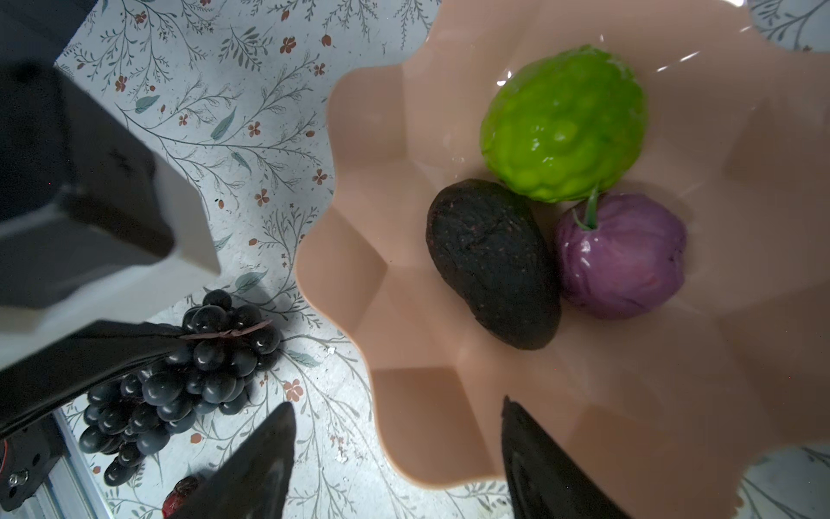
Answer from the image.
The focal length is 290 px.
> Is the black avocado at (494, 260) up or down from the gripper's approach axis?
Up.
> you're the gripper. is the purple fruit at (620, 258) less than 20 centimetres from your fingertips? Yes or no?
Yes.
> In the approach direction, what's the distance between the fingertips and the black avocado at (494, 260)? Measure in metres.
Around 0.060 metres.
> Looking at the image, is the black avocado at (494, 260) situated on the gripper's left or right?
Right.
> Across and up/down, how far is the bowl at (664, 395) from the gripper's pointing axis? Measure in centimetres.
Right: 12.1 centimetres; down: 2.6 centimetres.
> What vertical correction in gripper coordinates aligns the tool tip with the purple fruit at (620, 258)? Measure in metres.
Up: 0.030 metres.
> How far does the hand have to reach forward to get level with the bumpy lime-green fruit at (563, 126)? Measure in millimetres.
Around 67 millimetres.
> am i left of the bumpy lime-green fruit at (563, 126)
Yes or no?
Yes.
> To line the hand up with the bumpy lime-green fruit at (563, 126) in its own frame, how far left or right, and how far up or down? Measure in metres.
Right: 0.069 metres; up: 0.077 metres.
